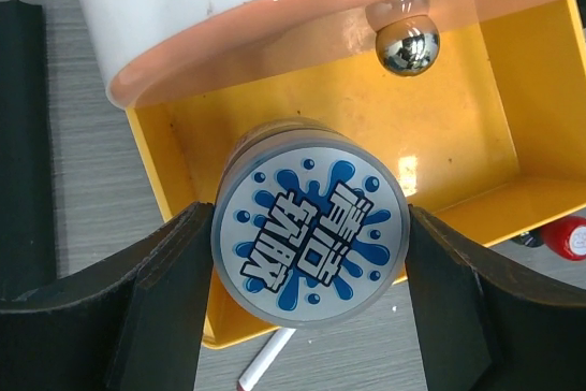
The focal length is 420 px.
the blue splash label at x=310, y=243 span across: 0.056 m
the blue splash label at x=310, y=243 z-depth: 0.129 m
